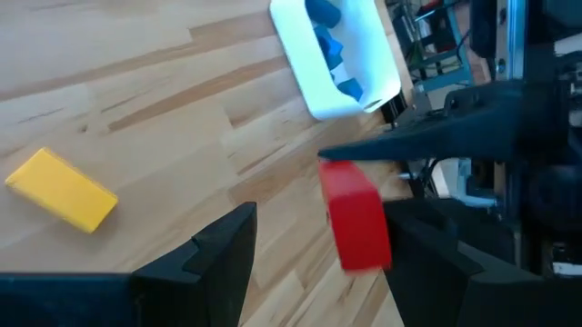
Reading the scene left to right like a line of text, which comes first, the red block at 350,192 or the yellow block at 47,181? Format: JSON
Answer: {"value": "the yellow block"}
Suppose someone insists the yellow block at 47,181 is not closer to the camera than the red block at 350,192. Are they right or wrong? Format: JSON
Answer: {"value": "right"}
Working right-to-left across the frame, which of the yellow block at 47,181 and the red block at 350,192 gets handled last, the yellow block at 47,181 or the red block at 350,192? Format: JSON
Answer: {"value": "the yellow block"}
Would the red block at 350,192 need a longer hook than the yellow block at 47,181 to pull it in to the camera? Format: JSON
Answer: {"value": "no"}
